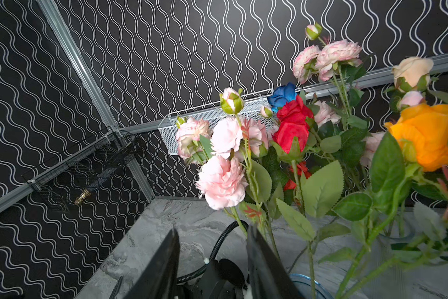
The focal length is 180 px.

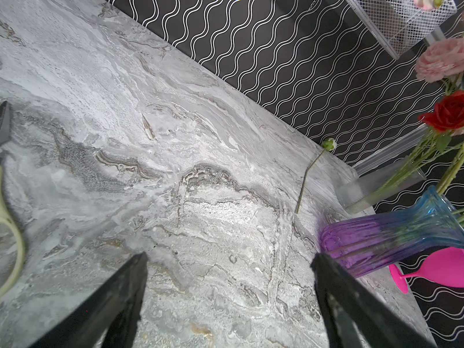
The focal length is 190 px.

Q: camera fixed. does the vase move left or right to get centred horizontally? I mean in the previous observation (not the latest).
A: Left.
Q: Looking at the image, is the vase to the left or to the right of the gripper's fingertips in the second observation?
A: Right.
